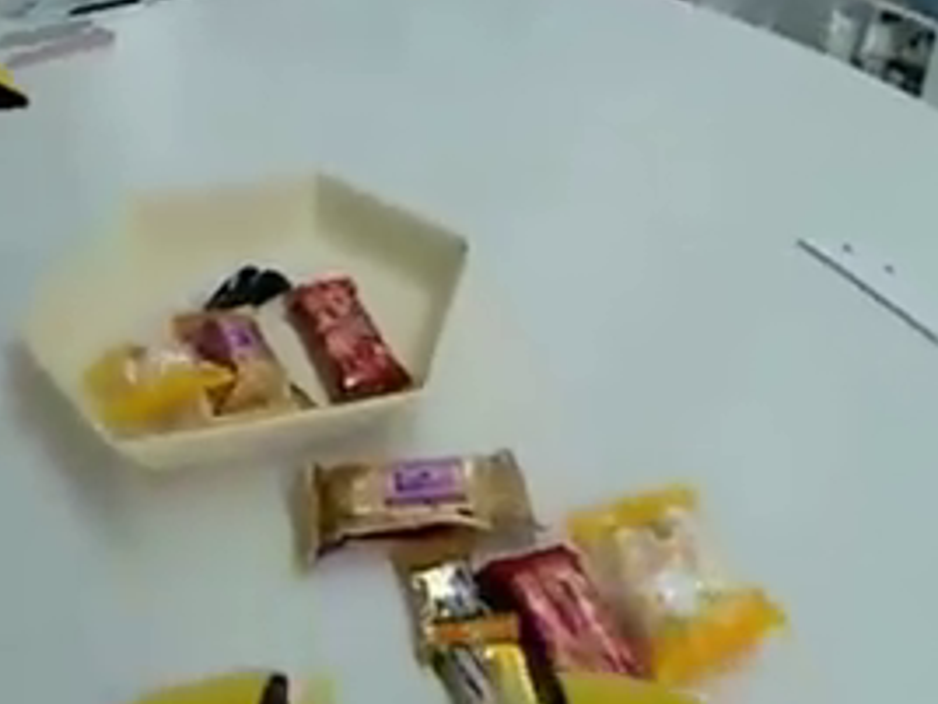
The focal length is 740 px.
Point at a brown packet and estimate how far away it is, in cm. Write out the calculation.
Location: (477, 492)
Endpoints: (300, 515), (521, 481)
Apparent size = sqrt((521 - 300)**2 + (515 - 481)**2) = 224 px
True size ~ 8.0 cm
Depth = focal length * true size / apparent size = 740 * 8.0 / 224 = 26.4 cm
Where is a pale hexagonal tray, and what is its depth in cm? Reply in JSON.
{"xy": [173, 246], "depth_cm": 39.6}
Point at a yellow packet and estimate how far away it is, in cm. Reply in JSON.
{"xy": [694, 618], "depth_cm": 21.4}
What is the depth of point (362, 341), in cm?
31.6
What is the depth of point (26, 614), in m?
0.221
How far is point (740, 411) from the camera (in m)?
0.317
